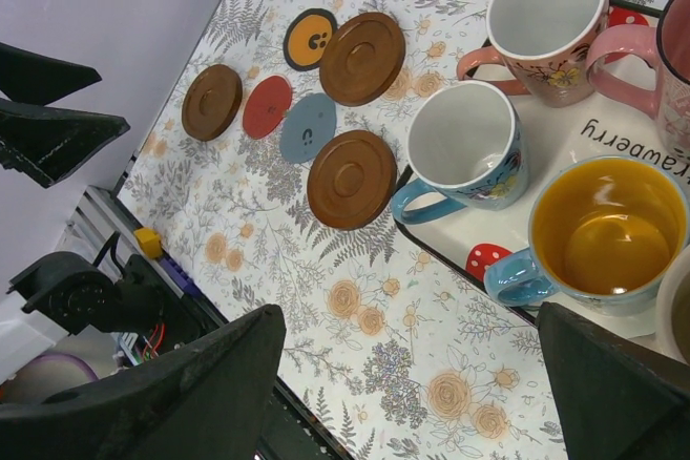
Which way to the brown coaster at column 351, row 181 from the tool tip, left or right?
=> left
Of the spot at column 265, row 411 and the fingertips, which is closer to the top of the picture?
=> the fingertips
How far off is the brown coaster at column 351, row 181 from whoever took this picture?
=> 487 mm
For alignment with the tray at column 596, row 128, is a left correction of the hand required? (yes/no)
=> no
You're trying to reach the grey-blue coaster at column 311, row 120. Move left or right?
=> left
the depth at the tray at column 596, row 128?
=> 381 mm
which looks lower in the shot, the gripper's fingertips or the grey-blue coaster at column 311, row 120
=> the gripper's fingertips
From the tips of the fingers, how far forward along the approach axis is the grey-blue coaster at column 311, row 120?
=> 388 mm
